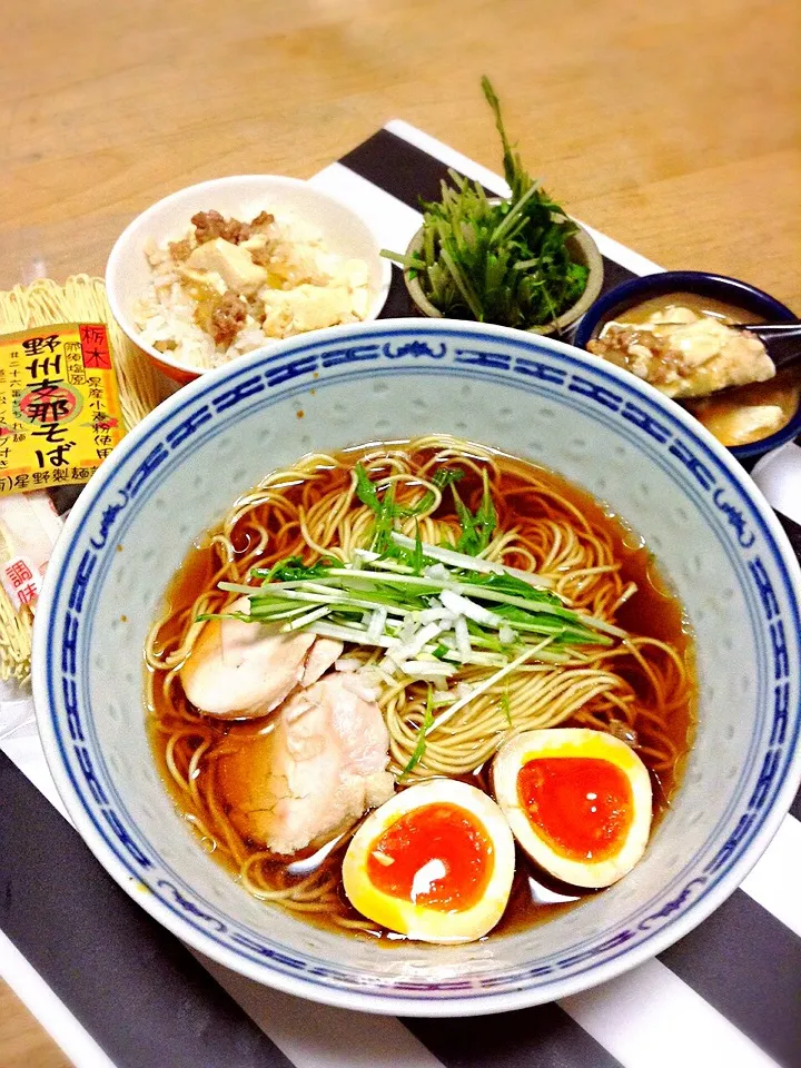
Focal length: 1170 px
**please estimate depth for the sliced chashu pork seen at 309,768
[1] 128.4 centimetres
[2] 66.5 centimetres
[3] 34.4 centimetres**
3

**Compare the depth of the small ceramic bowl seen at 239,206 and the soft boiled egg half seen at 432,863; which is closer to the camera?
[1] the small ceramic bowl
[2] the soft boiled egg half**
2

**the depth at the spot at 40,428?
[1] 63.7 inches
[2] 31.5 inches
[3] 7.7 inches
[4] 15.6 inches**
4

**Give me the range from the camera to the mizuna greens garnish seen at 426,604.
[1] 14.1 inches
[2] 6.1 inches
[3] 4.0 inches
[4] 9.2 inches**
1

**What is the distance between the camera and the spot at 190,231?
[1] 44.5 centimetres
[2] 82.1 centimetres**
1

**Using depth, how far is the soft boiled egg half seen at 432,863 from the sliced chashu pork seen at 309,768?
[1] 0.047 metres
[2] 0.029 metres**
1

